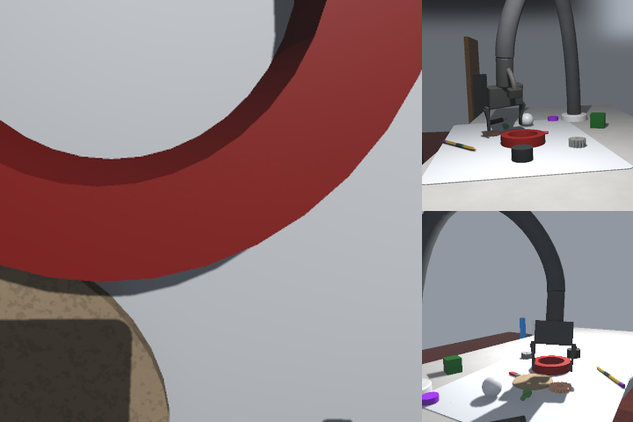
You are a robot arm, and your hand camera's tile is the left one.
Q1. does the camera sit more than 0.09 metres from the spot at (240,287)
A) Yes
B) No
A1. A

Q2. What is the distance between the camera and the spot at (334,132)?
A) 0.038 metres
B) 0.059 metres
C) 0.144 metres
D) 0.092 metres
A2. D

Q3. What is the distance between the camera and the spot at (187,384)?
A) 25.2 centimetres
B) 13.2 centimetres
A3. B

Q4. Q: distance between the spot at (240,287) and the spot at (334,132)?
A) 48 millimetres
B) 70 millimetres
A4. A

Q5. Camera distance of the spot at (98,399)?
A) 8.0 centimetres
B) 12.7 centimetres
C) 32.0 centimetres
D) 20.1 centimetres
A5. B

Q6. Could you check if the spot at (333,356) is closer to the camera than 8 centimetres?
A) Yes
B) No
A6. B

